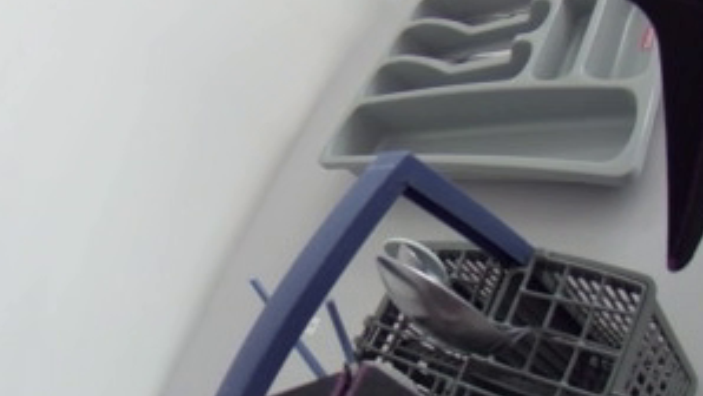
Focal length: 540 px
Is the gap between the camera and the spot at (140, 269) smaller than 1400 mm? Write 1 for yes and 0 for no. 1
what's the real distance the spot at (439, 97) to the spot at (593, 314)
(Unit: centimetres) Around 35 cm.
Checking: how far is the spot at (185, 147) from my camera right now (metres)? Around 0.75 m.
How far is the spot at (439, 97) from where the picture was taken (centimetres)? Around 52 cm.
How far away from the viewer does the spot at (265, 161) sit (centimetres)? Around 83 cm.
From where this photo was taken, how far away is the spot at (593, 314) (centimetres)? Around 19 cm.
